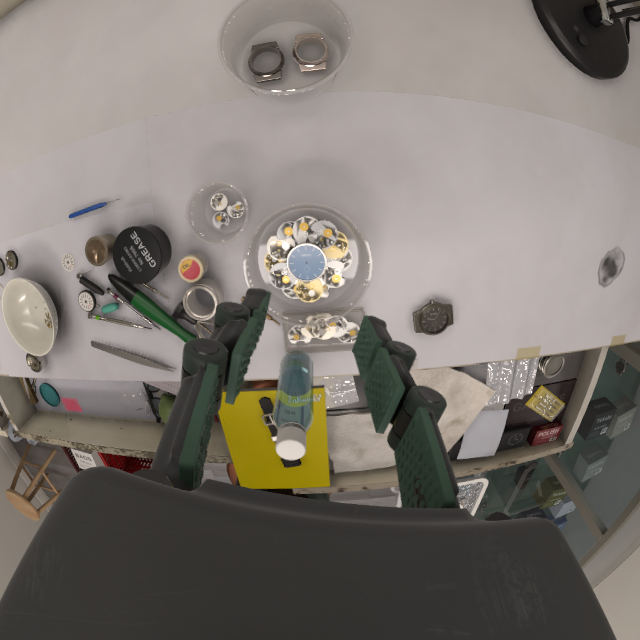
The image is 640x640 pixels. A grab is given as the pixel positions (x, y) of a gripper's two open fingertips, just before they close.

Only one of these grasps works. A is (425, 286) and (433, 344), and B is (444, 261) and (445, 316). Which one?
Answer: A

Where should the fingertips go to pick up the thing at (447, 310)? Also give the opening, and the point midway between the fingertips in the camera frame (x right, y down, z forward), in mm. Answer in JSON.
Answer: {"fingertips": [[408, 292], [452, 341]], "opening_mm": 84, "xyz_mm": [122, -2, 347]}

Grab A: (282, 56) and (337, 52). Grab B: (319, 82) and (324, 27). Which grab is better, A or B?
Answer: B

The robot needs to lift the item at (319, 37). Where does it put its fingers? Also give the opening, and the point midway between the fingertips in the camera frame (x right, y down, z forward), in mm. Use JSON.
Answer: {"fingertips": [[309, 18], [314, 92]], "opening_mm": 84, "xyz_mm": [-8, -249, 239]}

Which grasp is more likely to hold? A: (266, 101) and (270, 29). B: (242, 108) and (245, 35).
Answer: A

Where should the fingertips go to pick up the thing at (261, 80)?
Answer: [[261, 31], [274, 98]]

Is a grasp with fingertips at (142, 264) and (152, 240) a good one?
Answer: No

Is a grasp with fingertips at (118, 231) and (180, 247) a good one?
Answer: Yes

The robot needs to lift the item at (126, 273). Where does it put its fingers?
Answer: [[133, 215], [160, 285]]

